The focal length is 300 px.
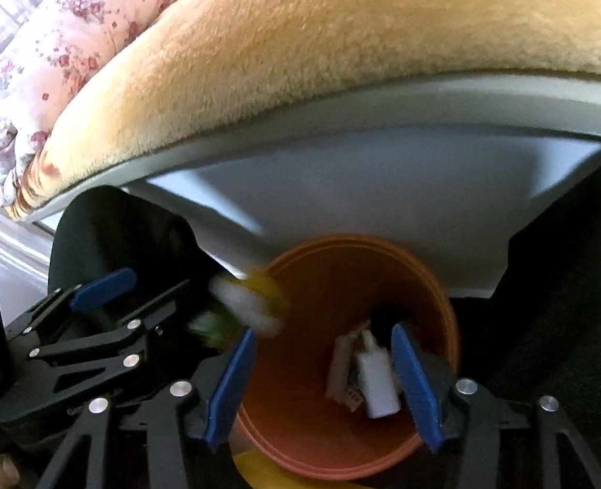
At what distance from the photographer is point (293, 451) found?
0.240 m

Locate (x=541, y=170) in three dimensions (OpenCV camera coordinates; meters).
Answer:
(0.148, -0.049, 0.135)

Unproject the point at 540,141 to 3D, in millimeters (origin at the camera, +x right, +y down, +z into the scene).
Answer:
(130, -60, 117)

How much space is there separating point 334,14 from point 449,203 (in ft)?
0.546

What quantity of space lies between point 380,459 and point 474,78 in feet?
0.895

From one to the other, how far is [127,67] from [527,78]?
0.203 meters

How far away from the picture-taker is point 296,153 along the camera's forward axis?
7.75 inches

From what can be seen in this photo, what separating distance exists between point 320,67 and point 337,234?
21.0cm

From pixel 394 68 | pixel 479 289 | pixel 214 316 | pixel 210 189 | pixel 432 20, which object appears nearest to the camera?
pixel 432 20

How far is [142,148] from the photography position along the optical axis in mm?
166

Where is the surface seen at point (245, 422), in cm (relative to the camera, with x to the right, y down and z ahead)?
(-5.9, 17.8, 25.7)

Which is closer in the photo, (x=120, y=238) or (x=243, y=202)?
(x=120, y=238)

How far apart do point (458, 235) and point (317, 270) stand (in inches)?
6.40

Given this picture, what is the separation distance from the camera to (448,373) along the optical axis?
7.8 cm

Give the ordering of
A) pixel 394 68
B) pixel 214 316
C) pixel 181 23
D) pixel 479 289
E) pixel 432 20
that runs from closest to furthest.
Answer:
pixel 432 20 < pixel 394 68 < pixel 181 23 < pixel 214 316 < pixel 479 289

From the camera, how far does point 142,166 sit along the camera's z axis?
0.206m

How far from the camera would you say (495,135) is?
128 mm

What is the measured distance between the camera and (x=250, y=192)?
0.262 metres

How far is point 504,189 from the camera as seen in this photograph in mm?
164

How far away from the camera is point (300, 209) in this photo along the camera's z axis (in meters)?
0.269

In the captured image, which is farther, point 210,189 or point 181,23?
point 210,189

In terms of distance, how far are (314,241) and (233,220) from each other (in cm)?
9.5
